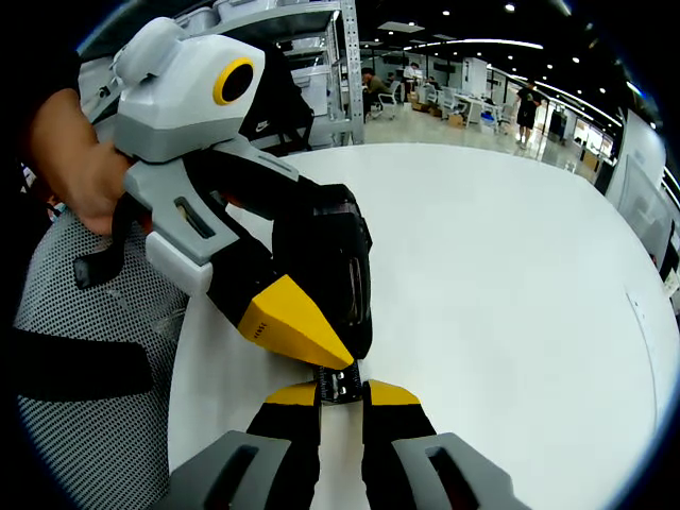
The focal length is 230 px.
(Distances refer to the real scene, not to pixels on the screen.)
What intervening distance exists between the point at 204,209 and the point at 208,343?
114 millimetres

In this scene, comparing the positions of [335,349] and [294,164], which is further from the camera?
[294,164]

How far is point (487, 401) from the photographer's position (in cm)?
10.6

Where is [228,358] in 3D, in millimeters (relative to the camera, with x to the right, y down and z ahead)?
(-84, 65, 142)

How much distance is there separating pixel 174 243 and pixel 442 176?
1.120ft

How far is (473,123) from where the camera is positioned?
307.8cm

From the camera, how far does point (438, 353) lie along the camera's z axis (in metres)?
0.134

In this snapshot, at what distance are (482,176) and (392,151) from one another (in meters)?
0.177

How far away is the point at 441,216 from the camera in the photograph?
23.0cm

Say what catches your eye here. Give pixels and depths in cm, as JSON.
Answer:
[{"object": "black tape measure", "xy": [339, 386], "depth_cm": 11.0}]

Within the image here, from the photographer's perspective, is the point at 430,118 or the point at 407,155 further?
the point at 430,118

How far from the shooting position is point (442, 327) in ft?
0.478

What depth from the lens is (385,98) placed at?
3241 millimetres

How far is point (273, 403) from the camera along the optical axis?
74mm

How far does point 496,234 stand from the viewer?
20.1cm

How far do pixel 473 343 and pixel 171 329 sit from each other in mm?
268

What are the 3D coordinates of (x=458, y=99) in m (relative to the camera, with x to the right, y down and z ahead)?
(2.138, -3.145, 2.835)

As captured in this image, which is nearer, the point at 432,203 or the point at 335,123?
the point at 432,203
